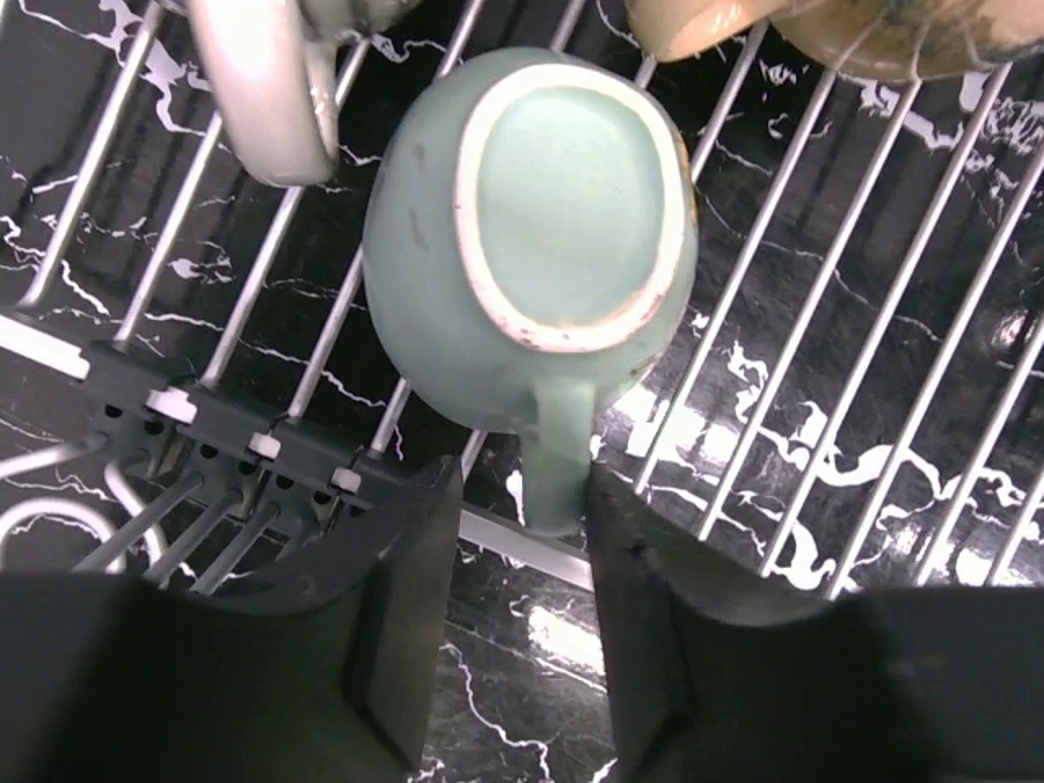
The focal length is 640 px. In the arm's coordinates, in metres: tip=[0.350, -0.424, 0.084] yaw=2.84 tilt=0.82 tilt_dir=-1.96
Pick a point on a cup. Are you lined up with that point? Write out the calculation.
Cup: at (530, 227)
Spot straight below the gripper: (516, 479)
Offset right in the image ≈ -0.001 m
Offset up in the image ≈ 0.051 m
Image right, in the arm's axes = (cos(yaw), sin(yaw)) = (cos(2.84), sin(2.84)) = (-0.955, 0.297)
Image up, in the arm's axes = (-sin(yaw), cos(yaw)) = (-0.297, -0.955)
Move = offset right × image right + offset up × image up = -0.001 × (-0.955, 0.297) + 0.051 × (-0.297, -0.955) = (-0.014, -0.049) m
Goal = tip + move = (0.350, -0.424) + (-0.014, -0.049) = (0.336, -0.473) m
Distance to move = √((-0.014)² + (-0.049)²) = 0.051 m
Lined up (within 0.02 m)? 0.051 ≥ 0.02, so no
